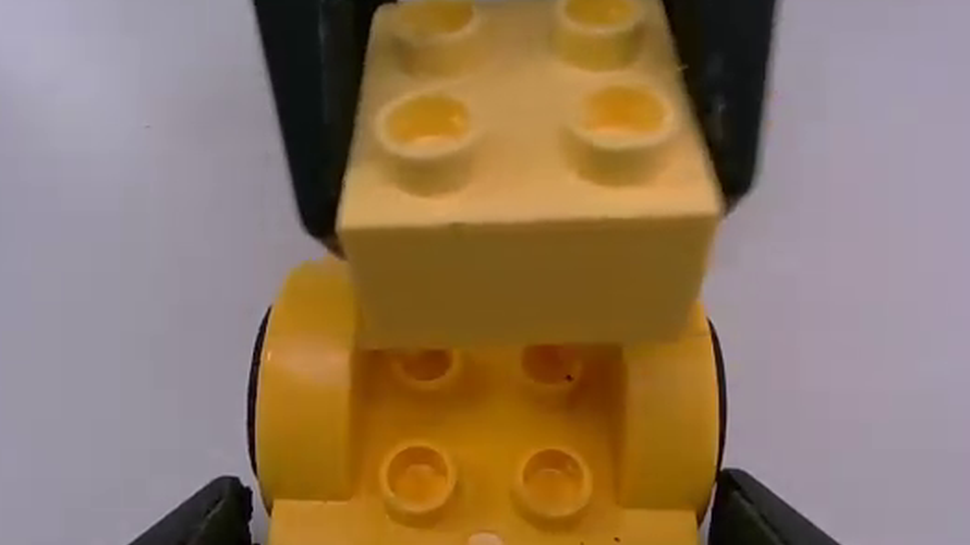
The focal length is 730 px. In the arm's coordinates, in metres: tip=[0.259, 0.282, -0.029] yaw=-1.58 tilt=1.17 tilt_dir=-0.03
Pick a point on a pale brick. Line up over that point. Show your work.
Pale brick: pixel (521, 276)
Where the gripper would land: (482, 516)
Error right in the picture ≈ 0.002 m
Error up in the picture ≈ 0.006 m
Picture right, in the arm's axes = (cos(yaw), sin(yaw)) = (cos(-1.58), sin(-1.58)) = (-0.009, -1.000)
Picture up, in the arm's axes = (-sin(yaw), cos(yaw)) = (1.000, -0.009)
Move = error right × picture right + error up × picture up = 0.002 × (-0.009, -1.000) + 0.006 × (1.000, -0.009) = (0.006, -0.002) m
Target = tip + move = (0.259, 0.282) + (0.006, -0.002) = (0.265, 0.280) m
Distance to move = √(0.006² + (-0.002)²) = 0.006 m
Lined up to begin with (within 0.02 m)? 0.006 < 0.02, so yes
